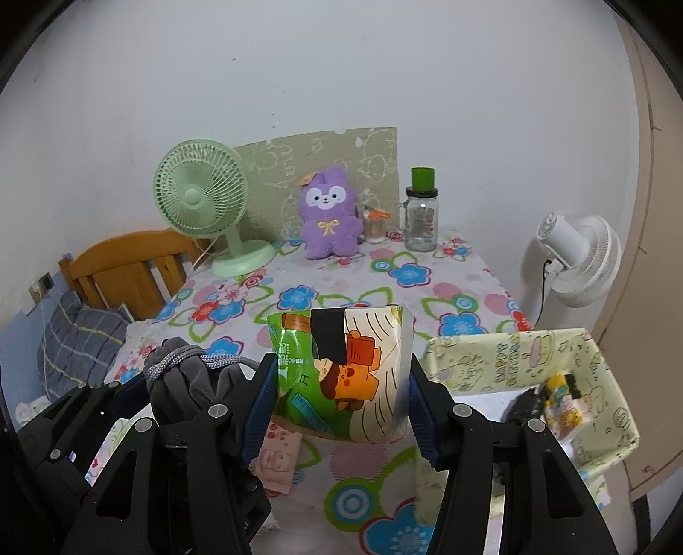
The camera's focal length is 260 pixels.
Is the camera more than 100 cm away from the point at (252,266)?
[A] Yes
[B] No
[B] No

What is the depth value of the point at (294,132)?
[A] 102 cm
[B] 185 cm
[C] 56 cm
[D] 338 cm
[C] 56 cm

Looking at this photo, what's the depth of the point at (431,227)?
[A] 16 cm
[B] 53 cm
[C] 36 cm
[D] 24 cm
[B] 53 cm

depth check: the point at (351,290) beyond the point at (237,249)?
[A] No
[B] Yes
[A] No

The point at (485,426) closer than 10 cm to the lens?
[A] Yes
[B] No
[A] Yes

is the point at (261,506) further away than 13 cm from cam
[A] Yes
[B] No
[B] No

